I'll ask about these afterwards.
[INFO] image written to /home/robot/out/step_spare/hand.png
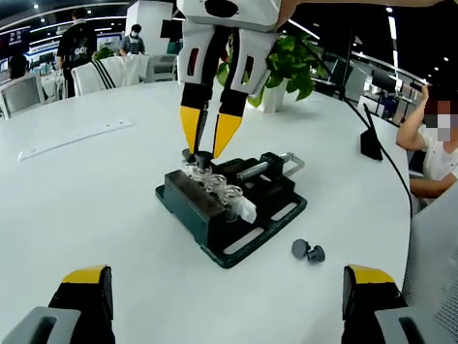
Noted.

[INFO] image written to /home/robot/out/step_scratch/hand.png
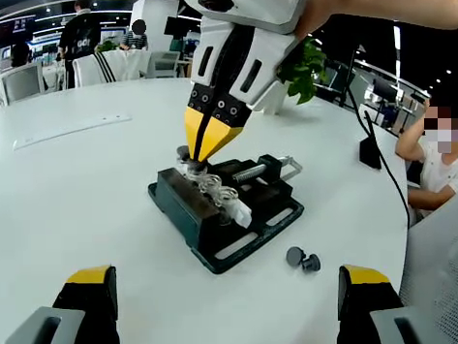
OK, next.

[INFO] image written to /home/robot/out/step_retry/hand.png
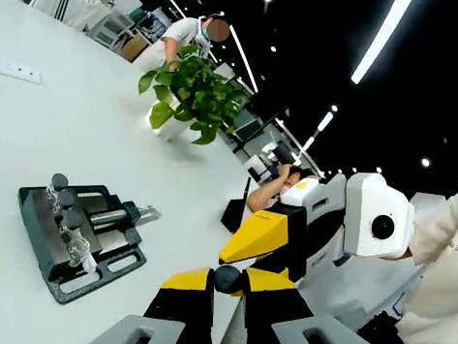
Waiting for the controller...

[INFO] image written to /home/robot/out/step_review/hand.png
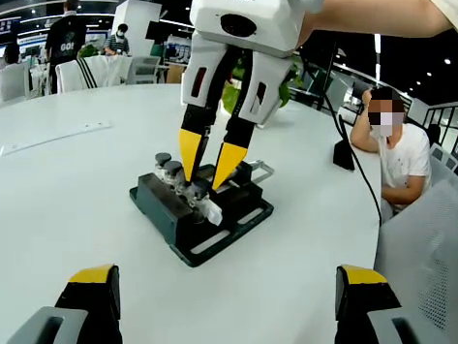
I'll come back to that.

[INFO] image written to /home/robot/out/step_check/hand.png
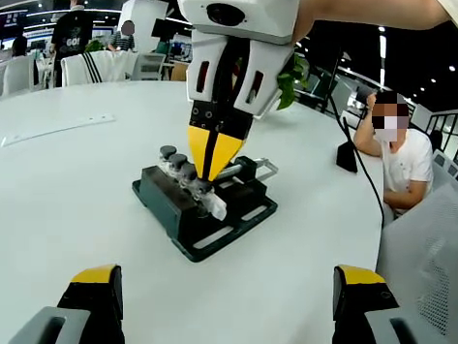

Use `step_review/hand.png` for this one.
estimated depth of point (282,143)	0.574 m
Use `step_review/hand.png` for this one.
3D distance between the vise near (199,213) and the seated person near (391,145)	0.973 m
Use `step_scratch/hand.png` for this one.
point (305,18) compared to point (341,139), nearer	point (305,18)
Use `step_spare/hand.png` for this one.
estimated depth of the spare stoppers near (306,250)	0.183 m
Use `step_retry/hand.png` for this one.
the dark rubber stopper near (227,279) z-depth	0.107 m
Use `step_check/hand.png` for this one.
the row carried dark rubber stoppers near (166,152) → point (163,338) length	0.181 m
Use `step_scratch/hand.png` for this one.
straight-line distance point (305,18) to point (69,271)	0.278 m
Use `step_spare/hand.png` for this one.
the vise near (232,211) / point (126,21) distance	5.969 m
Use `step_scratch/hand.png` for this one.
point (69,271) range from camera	0.121 m
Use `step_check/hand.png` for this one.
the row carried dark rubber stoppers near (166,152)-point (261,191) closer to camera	the row carried dark rubber stoppers near (166,152)
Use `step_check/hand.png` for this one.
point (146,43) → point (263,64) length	5.133 m
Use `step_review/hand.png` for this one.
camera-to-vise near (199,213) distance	0.194 m
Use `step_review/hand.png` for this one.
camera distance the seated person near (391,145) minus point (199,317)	0.595 m
